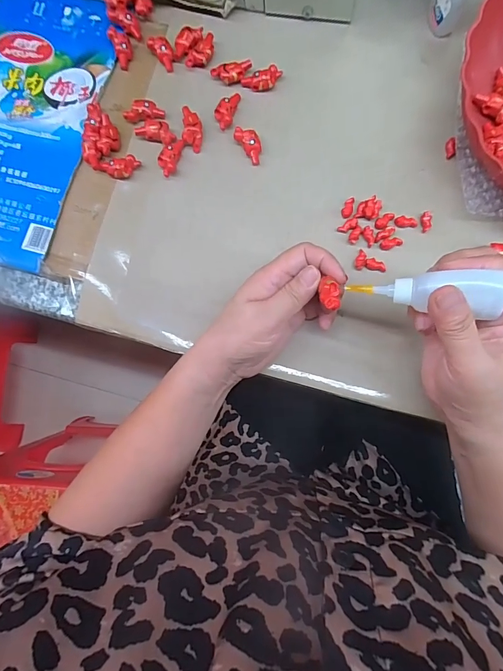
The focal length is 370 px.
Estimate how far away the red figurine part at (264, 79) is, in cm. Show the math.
Endpoints: (242, 86), (282, 71)
Actual size ≈ 4.0 cm
Apparent size = √((282 − 242)² + (86 − 71)²) = 43 px
Distance from the camera = focal length × actual size ÷ apparent size = 370 × 4.0 ÷ 43 = 34.4 cm
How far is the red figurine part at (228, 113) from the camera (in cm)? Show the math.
Endpoints: (235, 93), (222, 131)
Actual size ≈ 3.8 cm
Apparent size = √((235 − 222)² + (131 − 93)²) = 40 px
Distance from the camera = focal length × actual size ÷ apparent size = 370 × 3.8 ÷ 40 = 35.1 cm
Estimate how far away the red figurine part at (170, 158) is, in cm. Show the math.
Endpoints: (177, 139), (165, 177)
Actual size ≈ 3.7 cm
Apparent size = √((177 − 165)² + (177 − 139)²) = 40 px
Distance from the camera = focal length × actual size ÷ apparent size = 370 × 3.7 ÷ 40 = 34.2 cm
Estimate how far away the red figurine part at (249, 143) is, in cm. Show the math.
Endpoints: (234, 128), (259, 162)
Actual size ≈ 3.9 cm
Apparent size = √((259 − 234)² + (162 − 128)²) = 42 px
Distance from the camera = focal length × actual size ÷ apparent size = 370 × 3.9 ÷ 42 = 34.4 cm
